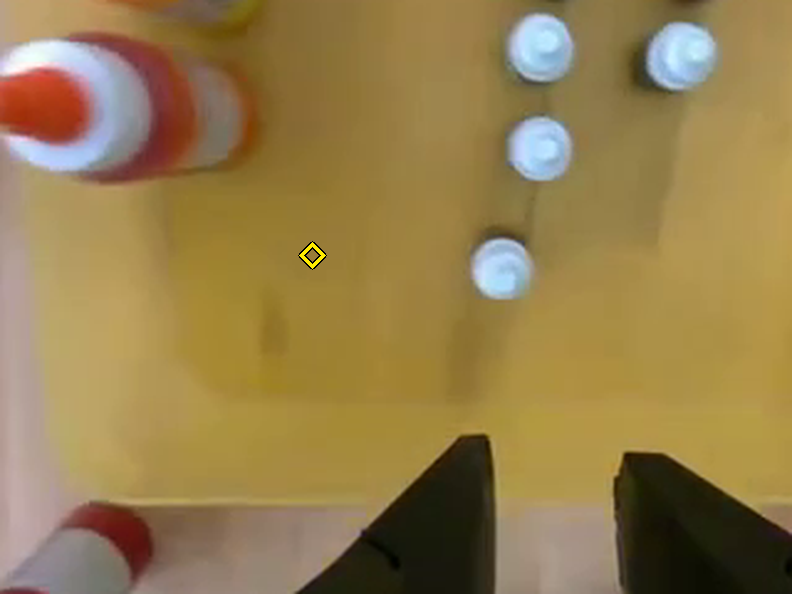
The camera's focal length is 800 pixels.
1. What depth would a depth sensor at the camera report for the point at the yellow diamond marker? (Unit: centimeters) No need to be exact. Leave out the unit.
27
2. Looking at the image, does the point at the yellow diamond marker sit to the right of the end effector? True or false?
false
